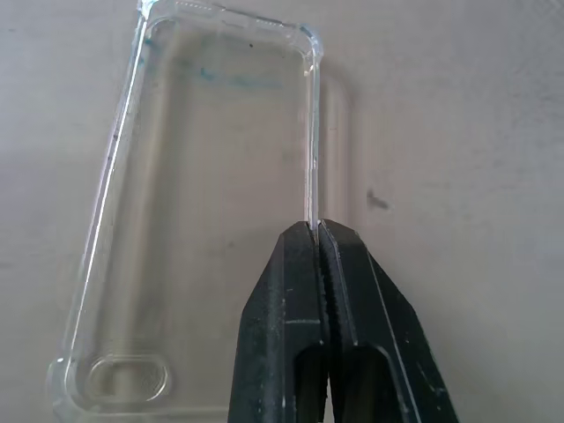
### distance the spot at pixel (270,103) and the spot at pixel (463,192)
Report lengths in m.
They're about 0.076 meters apart.

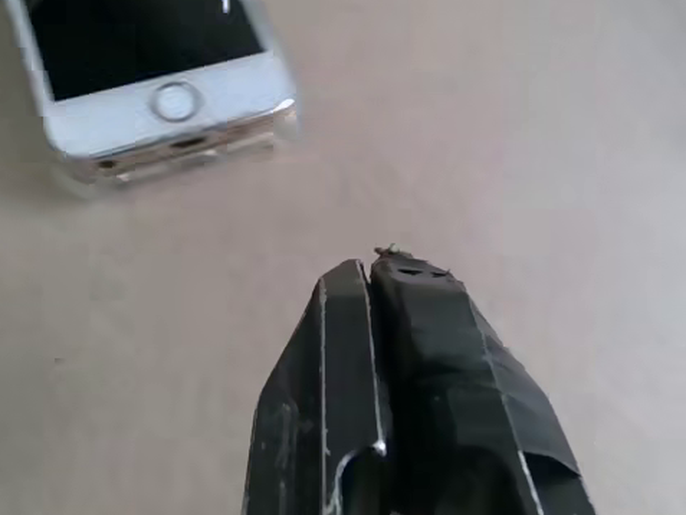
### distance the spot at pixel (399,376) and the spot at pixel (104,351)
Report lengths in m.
They're about 0.073 meters apart.

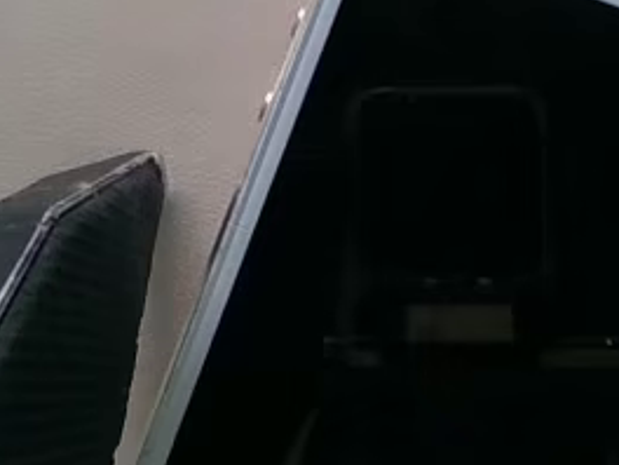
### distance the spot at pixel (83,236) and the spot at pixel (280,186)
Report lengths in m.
They're about 0.024 meters apart.

